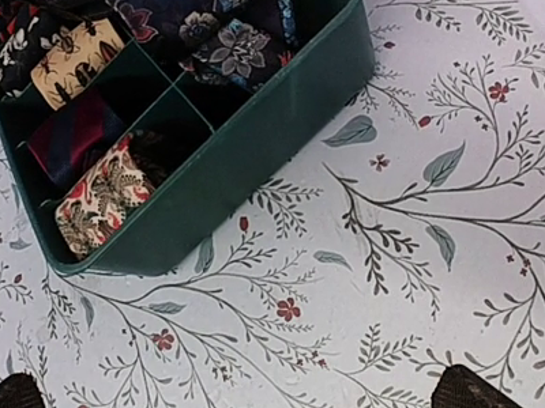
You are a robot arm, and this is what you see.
From this vantage point, how far off is the spot at pixel (403, 366), in meters?
0.237

Find the distance between the spot at pixel (383, 250) and the camera. Answer in meters.
0.259

How far off is the spot at pixel (403, 366) from the spot at pixel (383, 250), in meters?
0.066

What is the depth value of the spot at pixel (145, 22), in meters?
0.230

Would the spot at pixel (194, 46) be more than 0.4 meters from the camera in this shot? Reply YES or NO.
NO

From where this photo was taken, how far away is the spot at pixel (176, 102), in meters?
0.259

how far is it the spot at pixel (230, 155) to the spot at pixel (145, 22)
Answer in meters.
0.087

How far apart are the spot at pixel (194, 46) and the spot at pixel (89, 230) in real space, point to point, in meters?
0.118

